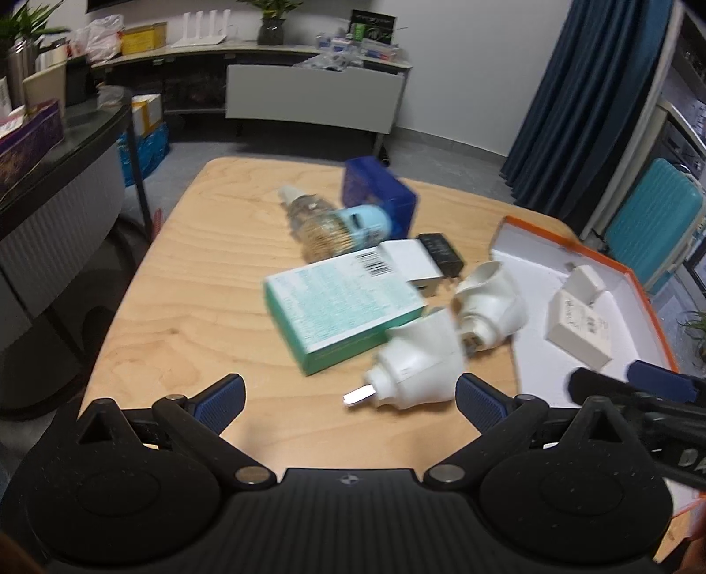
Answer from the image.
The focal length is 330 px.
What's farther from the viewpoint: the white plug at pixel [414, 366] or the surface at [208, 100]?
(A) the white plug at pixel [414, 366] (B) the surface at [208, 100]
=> B
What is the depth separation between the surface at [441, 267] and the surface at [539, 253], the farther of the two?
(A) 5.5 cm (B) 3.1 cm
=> A
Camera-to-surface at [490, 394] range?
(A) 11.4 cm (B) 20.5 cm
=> A
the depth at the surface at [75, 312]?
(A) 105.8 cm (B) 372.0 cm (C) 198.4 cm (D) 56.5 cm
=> D
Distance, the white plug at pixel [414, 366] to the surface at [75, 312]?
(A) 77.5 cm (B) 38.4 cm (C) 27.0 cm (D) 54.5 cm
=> A
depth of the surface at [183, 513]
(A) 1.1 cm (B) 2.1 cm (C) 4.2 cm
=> C
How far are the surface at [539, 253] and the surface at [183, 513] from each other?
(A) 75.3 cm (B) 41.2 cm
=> B
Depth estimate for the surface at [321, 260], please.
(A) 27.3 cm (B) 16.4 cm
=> A
